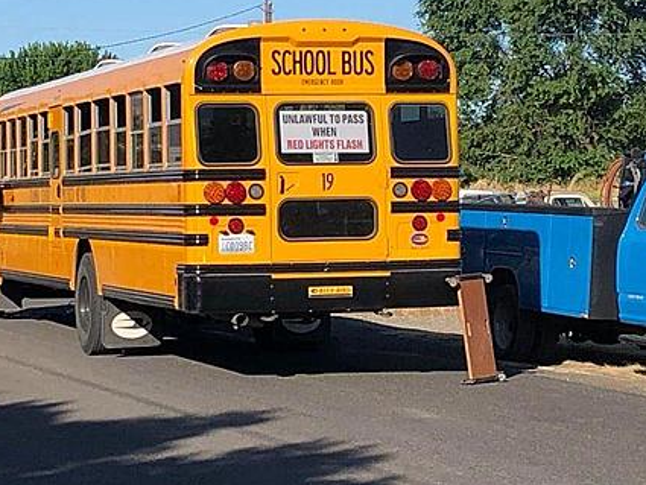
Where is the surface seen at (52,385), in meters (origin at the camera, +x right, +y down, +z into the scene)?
(-2.43, 1.29, 15.23)

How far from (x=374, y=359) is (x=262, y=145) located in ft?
11.1

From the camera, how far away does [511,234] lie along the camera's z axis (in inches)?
708

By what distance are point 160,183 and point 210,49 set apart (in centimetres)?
138

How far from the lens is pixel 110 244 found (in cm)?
1758

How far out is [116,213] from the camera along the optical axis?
17354 millimetres

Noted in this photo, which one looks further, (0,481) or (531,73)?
(531,73)

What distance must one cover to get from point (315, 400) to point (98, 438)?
2.75 meters

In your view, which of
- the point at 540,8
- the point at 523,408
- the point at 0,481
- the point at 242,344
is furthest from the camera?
the point at 540,8

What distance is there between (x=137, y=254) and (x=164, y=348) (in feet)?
8.32

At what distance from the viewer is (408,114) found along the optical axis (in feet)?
53.1

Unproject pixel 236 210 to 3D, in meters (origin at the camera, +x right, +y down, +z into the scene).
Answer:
(-0.79, -0.29, 15.39)

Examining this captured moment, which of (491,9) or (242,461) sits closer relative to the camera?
(242,461)

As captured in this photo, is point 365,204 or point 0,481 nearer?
point 0,481

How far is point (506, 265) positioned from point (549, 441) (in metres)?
6.21

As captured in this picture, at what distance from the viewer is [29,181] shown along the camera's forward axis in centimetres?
2112

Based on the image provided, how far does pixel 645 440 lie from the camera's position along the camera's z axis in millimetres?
12085

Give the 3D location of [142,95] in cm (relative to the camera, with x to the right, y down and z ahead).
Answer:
(-178, -145, 1667)

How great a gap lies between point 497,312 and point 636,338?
8.26 ft

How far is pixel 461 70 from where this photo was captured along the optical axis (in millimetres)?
66616

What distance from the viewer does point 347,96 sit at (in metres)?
15.9

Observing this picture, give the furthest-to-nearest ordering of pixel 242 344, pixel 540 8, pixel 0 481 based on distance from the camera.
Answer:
pixel 540 8, pixel 242 344, pixel 0 481

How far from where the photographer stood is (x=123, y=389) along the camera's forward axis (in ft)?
48.7
